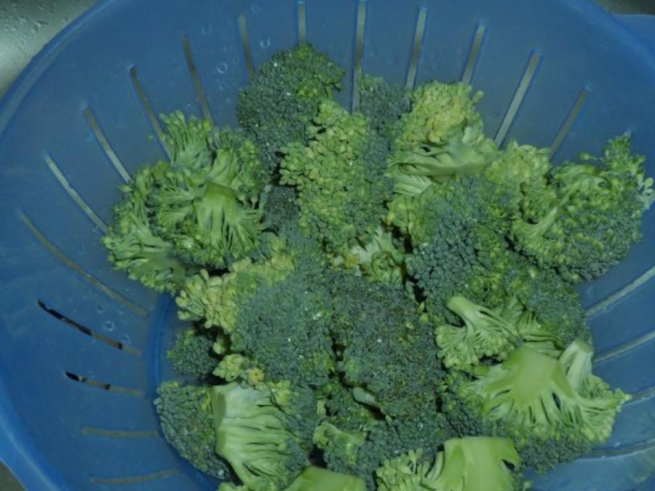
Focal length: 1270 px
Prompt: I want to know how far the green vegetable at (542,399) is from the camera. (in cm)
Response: About 45.8 centimetres

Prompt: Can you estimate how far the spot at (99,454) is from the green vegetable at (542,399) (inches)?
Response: About 6.4 inches

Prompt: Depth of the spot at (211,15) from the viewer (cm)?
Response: About 47.7 centimetres

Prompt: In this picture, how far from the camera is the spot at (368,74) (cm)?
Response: About 50.5 centimetres

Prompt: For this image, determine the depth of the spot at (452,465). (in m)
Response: About 0.451 metres

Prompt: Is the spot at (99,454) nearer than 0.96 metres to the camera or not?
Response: Yes

